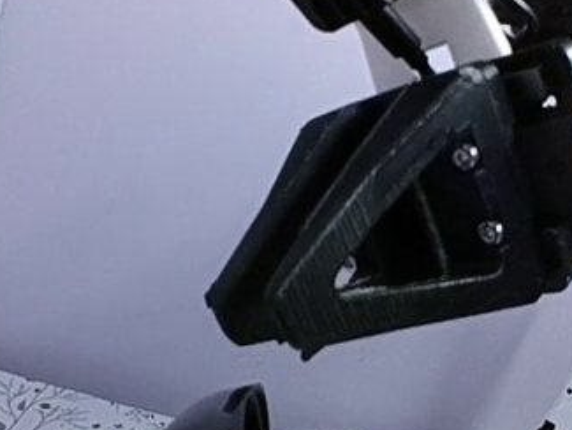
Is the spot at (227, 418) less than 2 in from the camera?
No.
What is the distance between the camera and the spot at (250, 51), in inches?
27.6 in.
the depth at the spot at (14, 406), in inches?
25.4 in.
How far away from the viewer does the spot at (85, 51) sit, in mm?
723 mm.
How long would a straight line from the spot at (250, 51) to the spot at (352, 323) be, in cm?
61.5 cm.
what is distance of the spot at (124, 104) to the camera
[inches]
28.5 in.
